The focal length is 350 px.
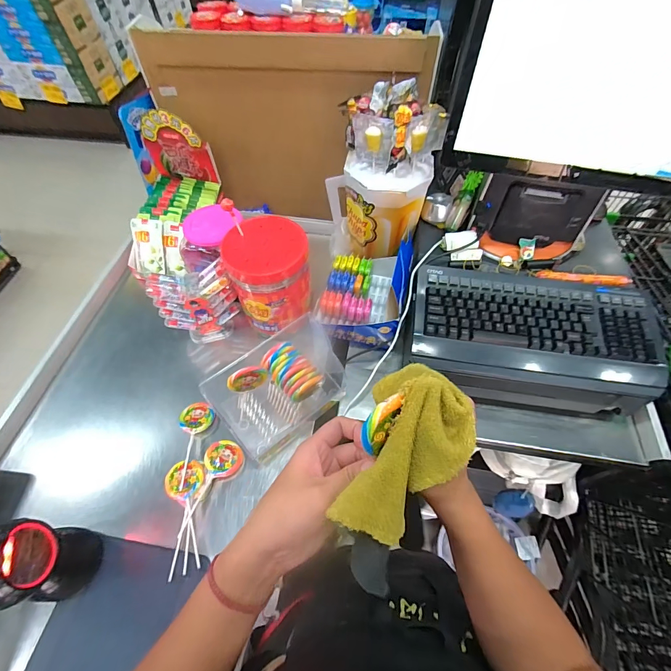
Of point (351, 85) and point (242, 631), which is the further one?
point (351, 85)

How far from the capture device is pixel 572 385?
1.982 ft

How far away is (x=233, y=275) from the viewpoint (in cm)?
62.4

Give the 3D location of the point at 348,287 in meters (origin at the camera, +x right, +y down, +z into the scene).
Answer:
(0.026, -0.096, 0.695)

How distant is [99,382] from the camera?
27.55 inches

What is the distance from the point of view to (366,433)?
25.2 cm

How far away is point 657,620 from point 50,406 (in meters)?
1.225

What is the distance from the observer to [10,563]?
16.25 inches

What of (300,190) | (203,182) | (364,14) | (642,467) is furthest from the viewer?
(300,190)

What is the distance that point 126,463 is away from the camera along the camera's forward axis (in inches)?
23.96

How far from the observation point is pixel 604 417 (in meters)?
0.665

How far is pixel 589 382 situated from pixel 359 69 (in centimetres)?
72.3

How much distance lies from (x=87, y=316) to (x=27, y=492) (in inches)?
14.19

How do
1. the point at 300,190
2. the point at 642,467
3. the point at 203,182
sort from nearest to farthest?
the point at 642,467 → the point at 203,182 → the point at 300,190

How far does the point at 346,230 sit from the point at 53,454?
2.357 feet

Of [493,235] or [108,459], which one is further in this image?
[493,235]

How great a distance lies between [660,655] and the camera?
2.144ft

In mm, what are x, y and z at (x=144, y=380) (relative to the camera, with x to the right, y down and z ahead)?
(-373, 89, 687)

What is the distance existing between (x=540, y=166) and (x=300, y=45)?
500 mm

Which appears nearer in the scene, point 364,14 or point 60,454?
point 60,454

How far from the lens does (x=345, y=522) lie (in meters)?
0.248

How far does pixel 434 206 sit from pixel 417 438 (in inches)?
24.34

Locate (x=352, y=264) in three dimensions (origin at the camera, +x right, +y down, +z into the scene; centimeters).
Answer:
(3.5, -14.7, 72.5)
